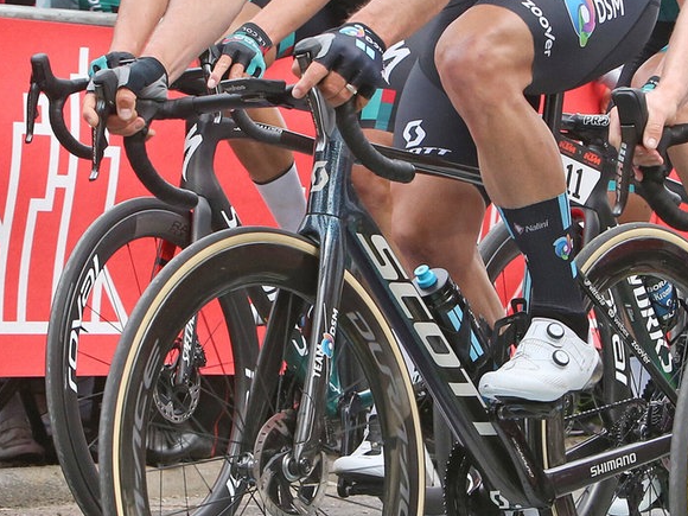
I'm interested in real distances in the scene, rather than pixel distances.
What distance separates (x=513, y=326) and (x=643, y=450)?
502 millimetres

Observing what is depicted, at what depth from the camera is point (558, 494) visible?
14.5ft

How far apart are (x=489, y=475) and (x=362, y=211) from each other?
668 millimetres

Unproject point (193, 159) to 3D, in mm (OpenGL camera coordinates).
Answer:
(-410, 269, -5299)

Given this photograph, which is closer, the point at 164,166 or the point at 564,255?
the point at 564,255

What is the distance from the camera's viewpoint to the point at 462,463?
430 centimetres

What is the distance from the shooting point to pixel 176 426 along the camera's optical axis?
4108 millimetres

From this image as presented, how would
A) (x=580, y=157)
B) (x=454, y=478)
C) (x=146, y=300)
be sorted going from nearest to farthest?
(x=146, y=300) < (x=454, y=478) < (x=580, y=157)

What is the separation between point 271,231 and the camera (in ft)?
12.7

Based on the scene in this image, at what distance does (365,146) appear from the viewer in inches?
153

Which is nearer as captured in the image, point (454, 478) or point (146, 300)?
point (146, 300)

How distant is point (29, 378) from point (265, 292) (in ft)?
10.2

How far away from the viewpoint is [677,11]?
6.96m

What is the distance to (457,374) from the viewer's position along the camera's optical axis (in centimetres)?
427

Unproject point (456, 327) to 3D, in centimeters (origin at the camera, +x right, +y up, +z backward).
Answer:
(25, -15, -431)

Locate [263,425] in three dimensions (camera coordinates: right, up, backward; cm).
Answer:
(-16, -34, -394)

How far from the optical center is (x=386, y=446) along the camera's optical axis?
4096 mm

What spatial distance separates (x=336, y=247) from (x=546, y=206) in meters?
0.65

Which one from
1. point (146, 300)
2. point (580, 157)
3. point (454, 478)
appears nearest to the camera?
point (146, 300)

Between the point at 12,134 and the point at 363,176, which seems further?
the point at 12,134

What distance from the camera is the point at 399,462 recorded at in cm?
409

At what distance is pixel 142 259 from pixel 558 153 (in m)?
1.32

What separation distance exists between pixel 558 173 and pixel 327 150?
0.66 meters
